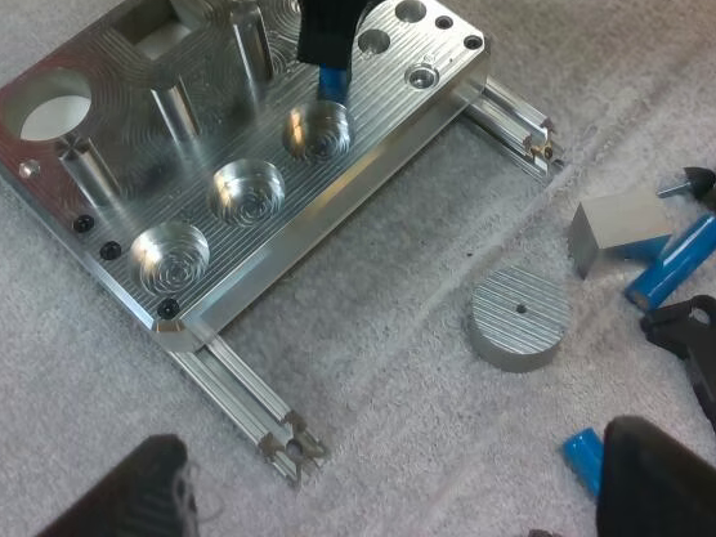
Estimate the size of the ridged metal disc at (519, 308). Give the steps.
Physical size: about 5.2 cm
Endpoints: (496, 366), (534, 275)
Apparent size = sqrt((534 - 496)^2 + (366 - 275)^2) = 99 px
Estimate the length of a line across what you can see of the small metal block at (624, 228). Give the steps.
Physical size: about 5.3 cm
Endpoints: (568, 243), (666, 218)
Apparent size = sqrt((666 - 568)^2 + (243 - 218)^2) = 101 px
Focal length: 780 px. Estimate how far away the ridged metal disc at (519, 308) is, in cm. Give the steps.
Distance = focal length * physical size / apparent size = 780 * 5.2 / 99 = 41.0 cm
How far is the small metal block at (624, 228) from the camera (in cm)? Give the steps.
Distance = focal length * physical size / apparent size = 780 * 5.3 / 101 = 40.9 cm
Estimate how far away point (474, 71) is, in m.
0.447
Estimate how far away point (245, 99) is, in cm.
43.2
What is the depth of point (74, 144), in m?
0.371
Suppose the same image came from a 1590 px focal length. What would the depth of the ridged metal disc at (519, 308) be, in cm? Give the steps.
Distance = focal length * physical size / apparent size = 1590 * 5.2 / 99 = 83.5 cm
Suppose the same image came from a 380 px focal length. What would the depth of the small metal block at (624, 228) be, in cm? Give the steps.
Distance = focal length * physical size / apparent size = 380 * 5.3 / 101 = 19.9 cm
